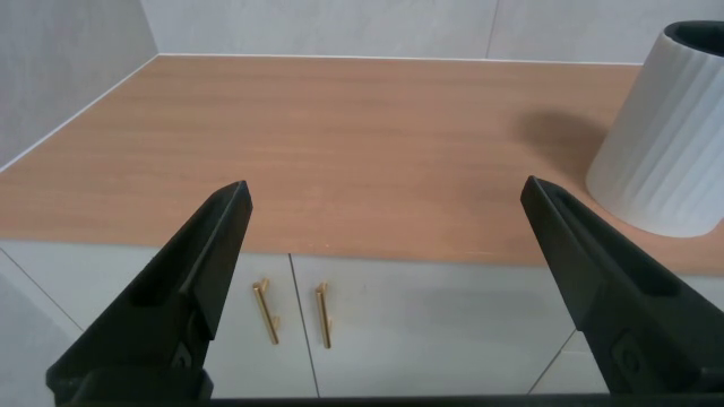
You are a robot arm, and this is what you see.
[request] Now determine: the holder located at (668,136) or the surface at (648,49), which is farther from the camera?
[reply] The surface at (648,49)
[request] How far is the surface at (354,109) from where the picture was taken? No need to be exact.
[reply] Around 67 cm
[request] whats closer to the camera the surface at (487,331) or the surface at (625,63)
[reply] The surface at (487,331)
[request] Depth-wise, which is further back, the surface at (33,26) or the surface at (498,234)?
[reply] The surface at (33,26)
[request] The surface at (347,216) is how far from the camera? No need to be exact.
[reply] Around 45 cm
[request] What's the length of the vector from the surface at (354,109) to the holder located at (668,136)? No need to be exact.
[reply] Around 45 cm
